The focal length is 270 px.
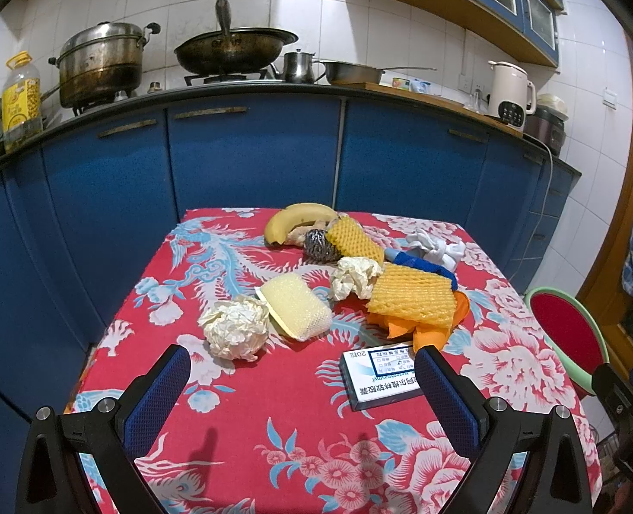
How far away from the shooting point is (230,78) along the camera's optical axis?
2.039 ft

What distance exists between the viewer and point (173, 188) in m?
0.54

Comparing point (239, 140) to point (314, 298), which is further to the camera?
point (239, 140)

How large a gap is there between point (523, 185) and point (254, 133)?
3.084 ft

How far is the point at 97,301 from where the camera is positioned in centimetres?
62.5

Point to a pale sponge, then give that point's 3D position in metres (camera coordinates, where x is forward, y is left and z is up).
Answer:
(295, 306), at (0.260, 0.021, -0.048)

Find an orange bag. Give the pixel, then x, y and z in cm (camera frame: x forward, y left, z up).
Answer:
[430,330], at (21.1, -9.9, -6.3)

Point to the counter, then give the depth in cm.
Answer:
(267, 440), 16.1 cm

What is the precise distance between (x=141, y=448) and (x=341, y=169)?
626 millimetres

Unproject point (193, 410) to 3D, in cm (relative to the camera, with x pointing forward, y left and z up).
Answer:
(17.2, 9.8, -12.3)

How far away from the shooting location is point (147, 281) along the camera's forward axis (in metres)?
0.30

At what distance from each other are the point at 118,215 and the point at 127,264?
148 millimetres

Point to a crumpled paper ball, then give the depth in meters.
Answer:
(233, 328), 0.197 meters

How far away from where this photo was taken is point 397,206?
694mm

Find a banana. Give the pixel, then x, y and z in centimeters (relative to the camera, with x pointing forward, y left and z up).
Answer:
(295, 223), at (42.1, 3.3, 5.4)

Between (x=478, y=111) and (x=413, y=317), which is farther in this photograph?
(x=478, y=111)

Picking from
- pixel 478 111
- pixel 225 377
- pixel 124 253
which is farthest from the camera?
pixel 478 111

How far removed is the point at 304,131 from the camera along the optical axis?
53.9cm

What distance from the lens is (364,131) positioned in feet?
1.85

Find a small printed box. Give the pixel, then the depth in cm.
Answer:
(382, 373), 19.9 cm

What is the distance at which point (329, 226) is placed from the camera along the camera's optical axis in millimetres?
413

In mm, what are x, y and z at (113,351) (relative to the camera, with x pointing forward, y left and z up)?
(201, 206, -94)

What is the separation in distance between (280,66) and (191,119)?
539 mm
